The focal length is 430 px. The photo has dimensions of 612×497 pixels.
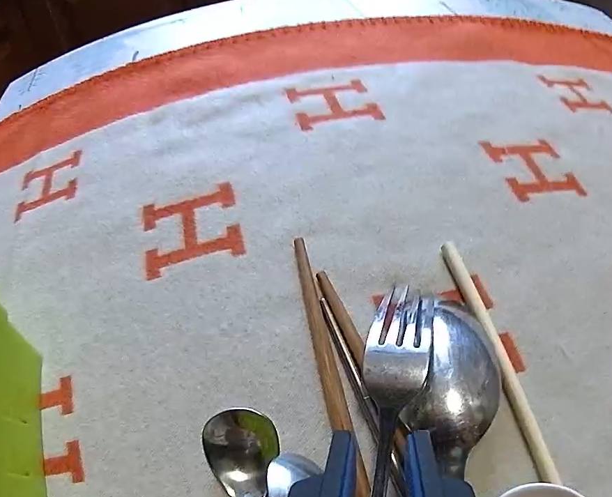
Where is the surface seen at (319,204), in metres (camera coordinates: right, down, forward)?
(0.006, -0.020, 0.194)

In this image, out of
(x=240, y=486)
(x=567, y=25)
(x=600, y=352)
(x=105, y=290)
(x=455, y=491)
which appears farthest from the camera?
(x=567, y=25)

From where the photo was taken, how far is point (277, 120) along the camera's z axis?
23.2 centimetres

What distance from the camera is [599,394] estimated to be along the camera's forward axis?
5.23 inches

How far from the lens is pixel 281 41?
11.44 inches

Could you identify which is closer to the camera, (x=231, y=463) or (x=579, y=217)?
(x=231, y=463)

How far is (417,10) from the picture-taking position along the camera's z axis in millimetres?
328

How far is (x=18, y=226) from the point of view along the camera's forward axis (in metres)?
0.211

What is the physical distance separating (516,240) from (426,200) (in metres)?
0.045

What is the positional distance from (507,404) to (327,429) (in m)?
0.067

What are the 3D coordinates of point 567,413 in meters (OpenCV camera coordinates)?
(0.098, 0.059, 0.130)

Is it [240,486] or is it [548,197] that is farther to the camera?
[548,197]

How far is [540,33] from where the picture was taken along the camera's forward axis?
308 mm

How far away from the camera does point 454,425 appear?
12.3 cm

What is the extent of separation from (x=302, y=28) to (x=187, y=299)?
235mm

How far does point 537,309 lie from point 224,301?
12.7cm

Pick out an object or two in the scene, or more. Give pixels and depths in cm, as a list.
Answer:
- fork (396, 353): 13.3 cm
- large spoon (459, 381): 13.1 cm
- cloth (515, 95): 24.4 cm
- pale stick (507, 373): 14.0 cm

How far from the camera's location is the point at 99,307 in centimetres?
17.4
